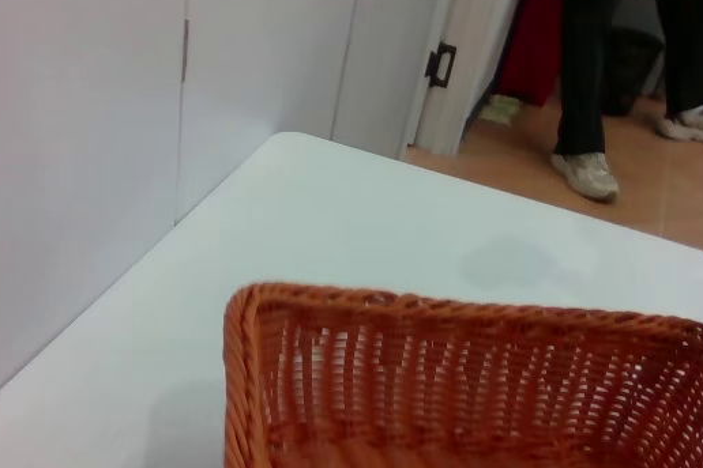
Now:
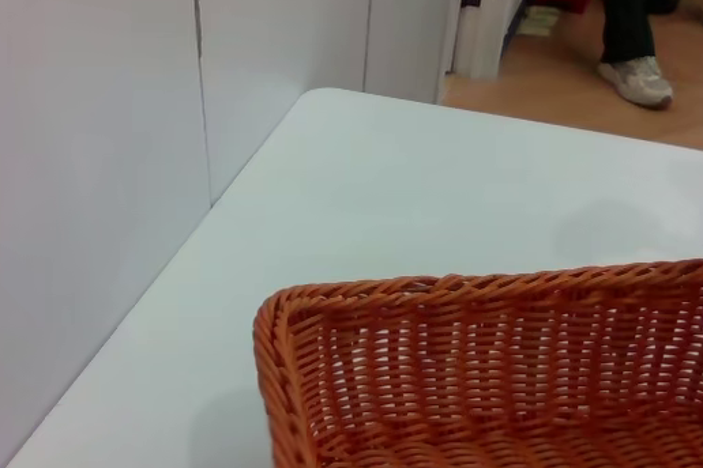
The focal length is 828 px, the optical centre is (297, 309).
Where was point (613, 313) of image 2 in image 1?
[551, 350]
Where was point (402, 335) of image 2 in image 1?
[359, 342]
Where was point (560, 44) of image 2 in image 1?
[518, 132]
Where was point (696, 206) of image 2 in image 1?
[629, 272]
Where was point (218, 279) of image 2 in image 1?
[187, 284]
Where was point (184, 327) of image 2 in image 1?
[151, 322]
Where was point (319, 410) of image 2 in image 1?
[275, 400]
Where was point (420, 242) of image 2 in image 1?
[378, 274]
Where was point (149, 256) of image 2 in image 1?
[124, 254]
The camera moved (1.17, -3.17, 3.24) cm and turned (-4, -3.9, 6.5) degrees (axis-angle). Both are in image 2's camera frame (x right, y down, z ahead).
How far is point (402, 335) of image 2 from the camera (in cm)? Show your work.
Same point in image 1: (359, 342)
Lens distortion: small
Without the rotation = (359, 342) rotated by (4, 3.9, -6.5) degrees = (416, 274)
Disparity in y = 274 − 335 = -61 px
Pixels from centre = 274 − 309 = -35 px
Depth = (focal length × move down − pixels from centre × move ahead) / disparity = (828 × (-3.17) − (-35) × 3.24) / (-61) = (-2624.76 − (-113.4)) / (-61) = -2511.36 / (-61) = 41.2 cm
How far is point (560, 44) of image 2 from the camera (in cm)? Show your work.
Same point in image 1: (518, 132)
Lens distortion: small
Without the rotation = (518, 132) rotated by (4, 3.9, -6.5) degrees = (558, 38)
Disparity in y = 38 − 44 = -6 px, too small to triangulate
Depth by eye ≈ 250.6 cm
